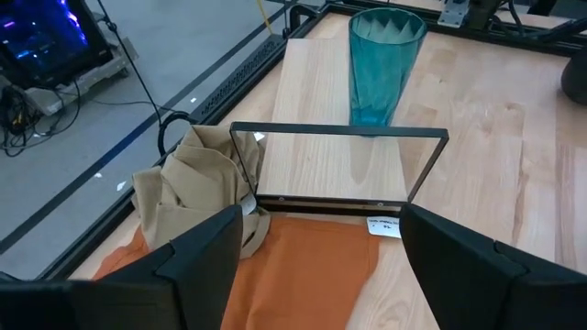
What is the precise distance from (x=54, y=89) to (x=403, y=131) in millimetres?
2353

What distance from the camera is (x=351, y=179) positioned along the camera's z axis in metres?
0.403

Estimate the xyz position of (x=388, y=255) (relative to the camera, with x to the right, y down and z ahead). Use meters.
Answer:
(0.119, 0.113, 0.380)

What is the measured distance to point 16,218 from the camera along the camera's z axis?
4.810 feet

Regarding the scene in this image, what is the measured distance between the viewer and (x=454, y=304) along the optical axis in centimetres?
7.7

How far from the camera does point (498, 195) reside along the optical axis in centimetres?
42.6

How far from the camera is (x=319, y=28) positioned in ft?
2.454

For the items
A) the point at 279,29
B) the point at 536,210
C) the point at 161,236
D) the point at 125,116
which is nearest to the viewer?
the point at 161,236

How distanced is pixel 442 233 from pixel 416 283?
0.320 m

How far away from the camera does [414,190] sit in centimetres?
36.0

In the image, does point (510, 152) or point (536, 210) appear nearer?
point (536, 210)

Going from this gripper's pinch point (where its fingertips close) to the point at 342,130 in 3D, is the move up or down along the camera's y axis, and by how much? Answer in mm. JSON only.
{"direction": "up", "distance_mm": 53}

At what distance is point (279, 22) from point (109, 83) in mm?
1506

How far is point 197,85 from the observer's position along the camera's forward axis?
2135 mm

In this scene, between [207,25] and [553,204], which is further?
[207,25]

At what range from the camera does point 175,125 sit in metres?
1.638

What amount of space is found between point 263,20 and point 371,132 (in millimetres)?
2807

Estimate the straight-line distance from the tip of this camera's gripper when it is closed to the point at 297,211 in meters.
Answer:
0.311

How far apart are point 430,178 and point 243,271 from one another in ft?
1.000

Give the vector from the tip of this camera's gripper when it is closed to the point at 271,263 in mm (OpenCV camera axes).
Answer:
(-39, 97, 247)

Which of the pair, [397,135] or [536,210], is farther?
[536,210]

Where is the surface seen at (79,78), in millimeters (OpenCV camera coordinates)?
(-1439, -593, 1953)

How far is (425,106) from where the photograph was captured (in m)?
0.552

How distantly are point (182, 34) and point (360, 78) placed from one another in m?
2.703

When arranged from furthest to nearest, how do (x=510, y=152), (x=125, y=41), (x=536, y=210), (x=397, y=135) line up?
(x=125, y=41) → (x=510, y=152) → (x=536, y=210) → (x=397, y=135)

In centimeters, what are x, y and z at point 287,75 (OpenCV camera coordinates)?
(-1.5, -17.2, 55.6)

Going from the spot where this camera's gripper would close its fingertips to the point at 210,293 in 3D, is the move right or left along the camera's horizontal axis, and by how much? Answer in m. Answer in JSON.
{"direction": "left", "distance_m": 0.032}
